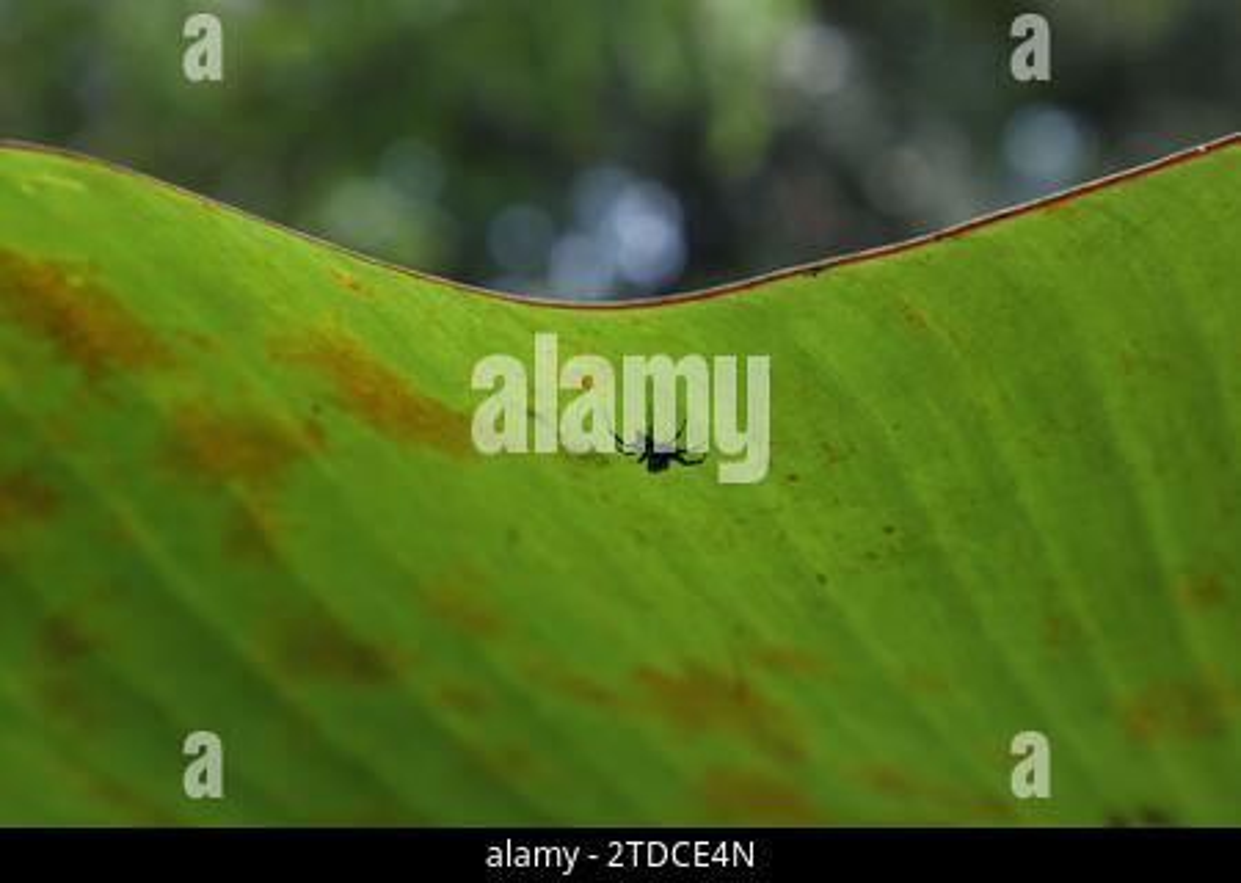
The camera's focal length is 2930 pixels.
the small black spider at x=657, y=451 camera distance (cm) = 36.2
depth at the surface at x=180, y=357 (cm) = 34.0
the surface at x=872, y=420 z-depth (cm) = 35.7
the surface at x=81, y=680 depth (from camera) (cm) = 33.7
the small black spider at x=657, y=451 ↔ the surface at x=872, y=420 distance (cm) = 2.7
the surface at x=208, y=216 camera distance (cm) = 34.2
